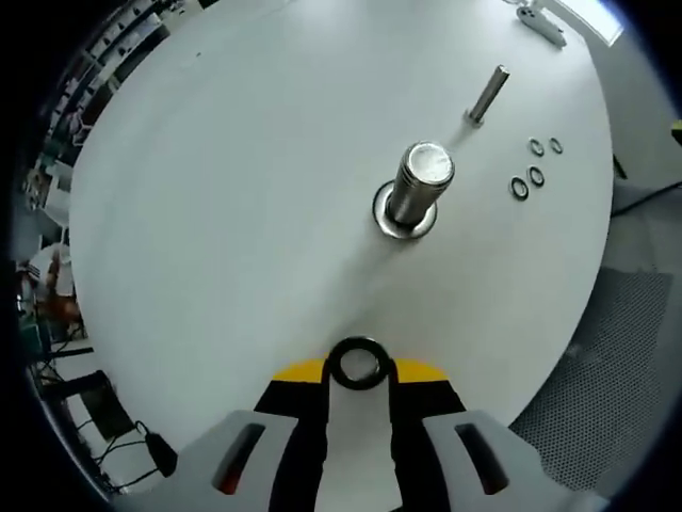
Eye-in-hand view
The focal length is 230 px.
What's the distance from my viewpoint to the point at [538, 208], in cm?
About 13.1 centimetres

From where this photo was taken, how far away is the thick threaded stud at [411, 192], in cm?
About 7.9 centimetres

Report the depth value at the thinner stud at [485, 95]. (Unit: cm)
About 10.3 centimetres

Is the white table at [234, 180] more than 8 centimetres from where the picture was taken?
Yes

distance camera the point at [472, 116]
(Unit: cm)
About 13.2 centimetres

